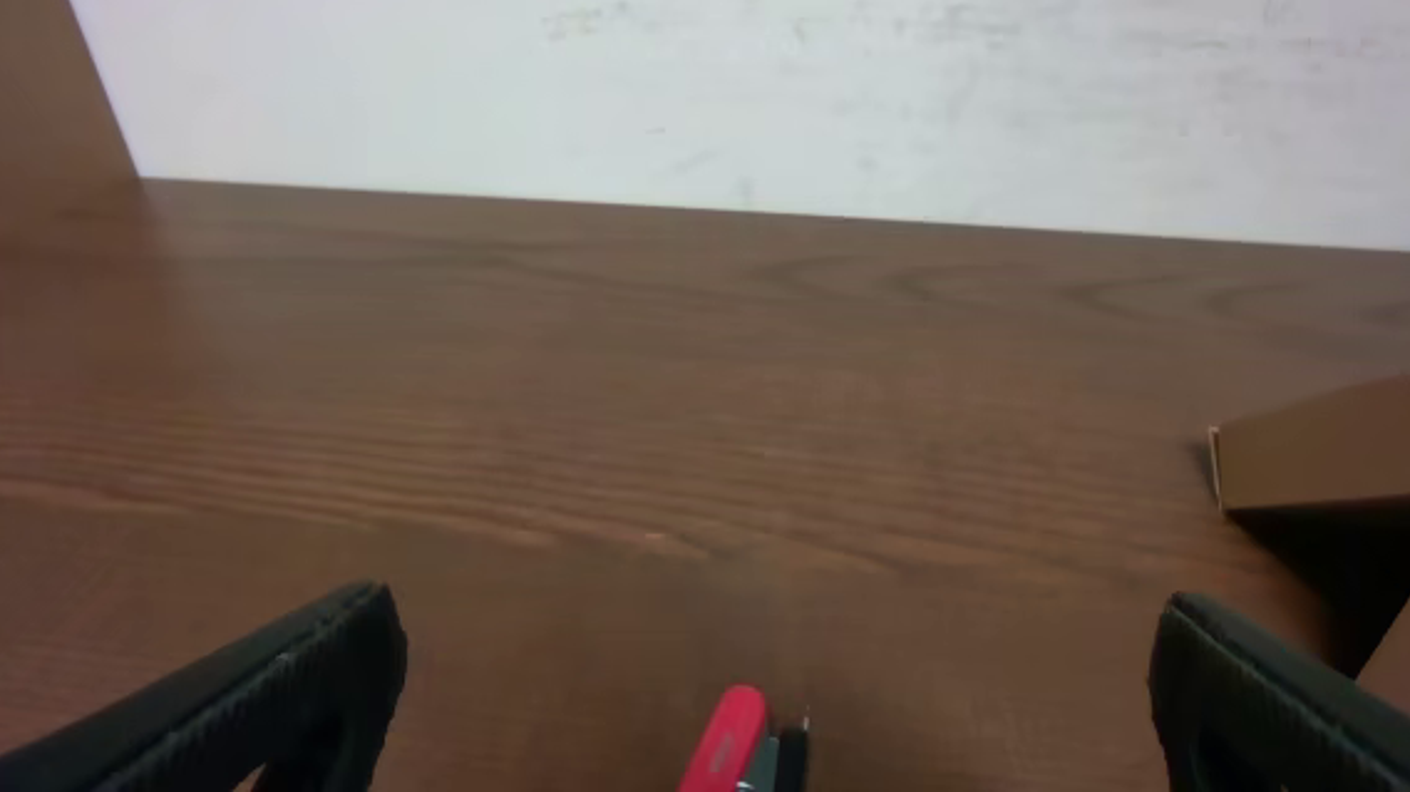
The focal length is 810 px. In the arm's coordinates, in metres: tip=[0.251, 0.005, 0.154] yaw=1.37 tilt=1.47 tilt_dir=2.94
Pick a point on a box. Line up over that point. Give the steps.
Box: pixel (1369, 492)
Spot straight below the gripper: below the picture
Offset right in the picture ≈ 0.203 m
Offset up in the picture ≈ 0.139 m
Picture right, in the arm's axes = (cos(yaw), sin(yaw)) = (cos(1.37), sin(1.37)) = (0.199, 0.980)
Picture up, in the arm's axes = (-sin(yaw), cos(yaw)) = (-0.980, 0.199)
Move = offset right × picture right + offset up × picture up = 0.203 × (0.199, 0.980) + 0.139 × (-0.980, 0.199) = (-0.096, 0.227) m
Target = tip + move = (0.251, 0.005) + (-0.096, 0.227) = (0.155, 0.232) m
Distance to move = √((-0.096)² + 0.227²) = 0.246 m
Lined up to begin with (within 0.02 m)? 0.246 ≥ 0.02, so no
